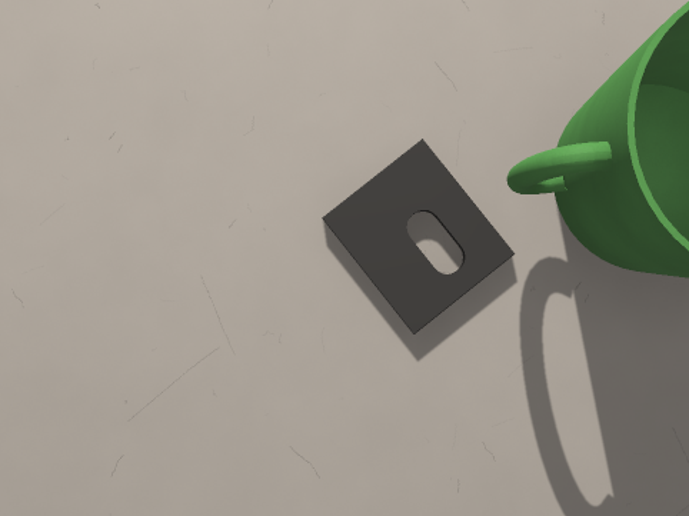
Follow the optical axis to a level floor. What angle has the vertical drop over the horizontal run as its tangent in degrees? 88
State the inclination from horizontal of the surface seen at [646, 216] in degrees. 89
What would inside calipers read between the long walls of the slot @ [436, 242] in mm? 16
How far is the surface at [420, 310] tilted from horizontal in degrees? 0
